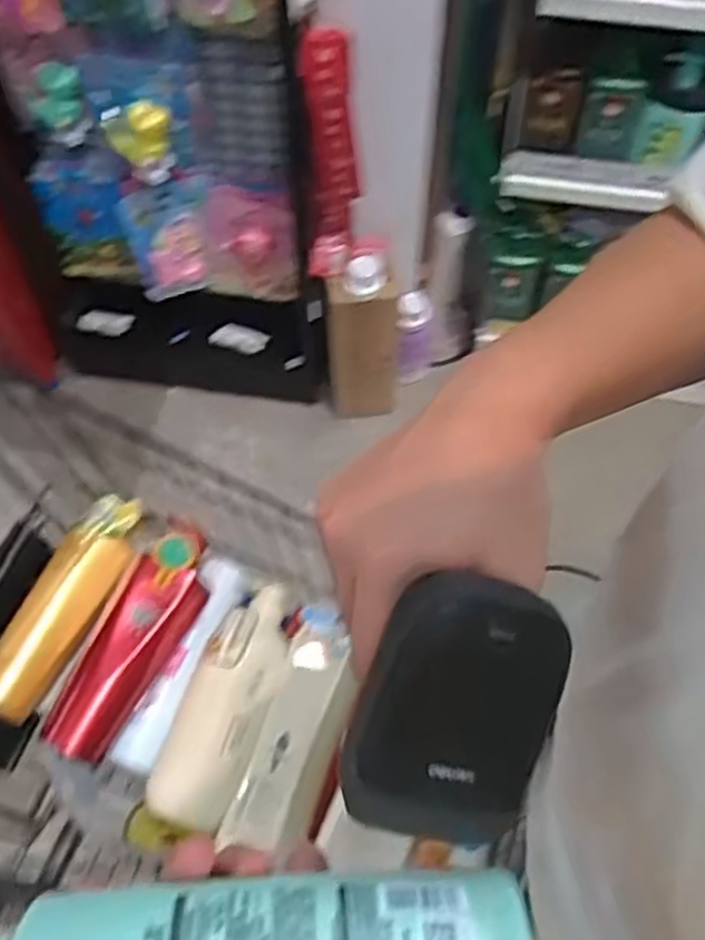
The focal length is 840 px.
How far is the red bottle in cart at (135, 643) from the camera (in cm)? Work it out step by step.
Edges: (199, 533), (64, 758)
Physical size: about 25.6 cm
Size in the image = sqrt((199 - 64)^2 + (758 - 533)^2) = 262 px
Distance from the camera = focal length * physical size / size in the image = 840 * 25.6 / 262 = 82.1 cm
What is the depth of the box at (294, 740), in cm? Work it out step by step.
Edges: (339, 627), (249, 848)
Physical size: about 22.5 cm
Size in the image = sqrt((339 - 249)^2 + (848 - 627)^2) = 239 px
Distance from the camera = focal length * physical size / size in the image = 840 * 22.5 / 239 = 79.1 cm
